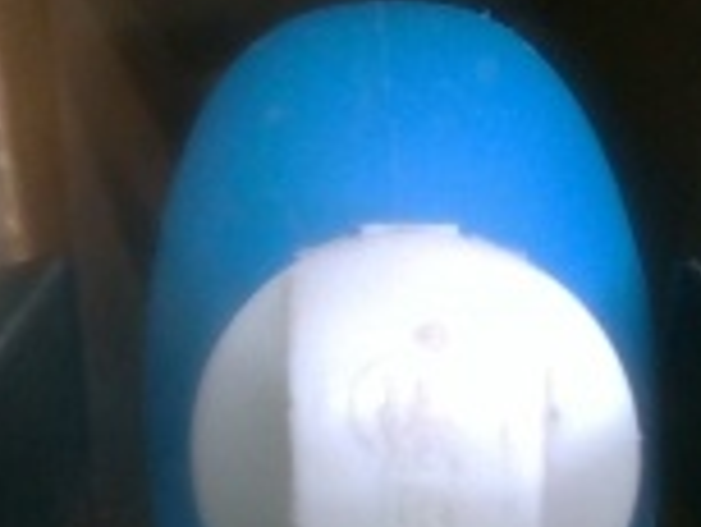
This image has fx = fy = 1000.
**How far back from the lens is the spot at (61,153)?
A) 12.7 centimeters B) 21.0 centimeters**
A)

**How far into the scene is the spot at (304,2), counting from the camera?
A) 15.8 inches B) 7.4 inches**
B)

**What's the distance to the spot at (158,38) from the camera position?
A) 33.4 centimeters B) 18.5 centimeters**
B)

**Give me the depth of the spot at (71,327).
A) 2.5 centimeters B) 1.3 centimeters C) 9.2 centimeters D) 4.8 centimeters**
C)

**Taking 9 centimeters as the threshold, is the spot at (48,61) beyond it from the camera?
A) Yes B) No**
A)

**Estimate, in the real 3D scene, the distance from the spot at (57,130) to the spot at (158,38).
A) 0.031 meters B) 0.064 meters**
B)

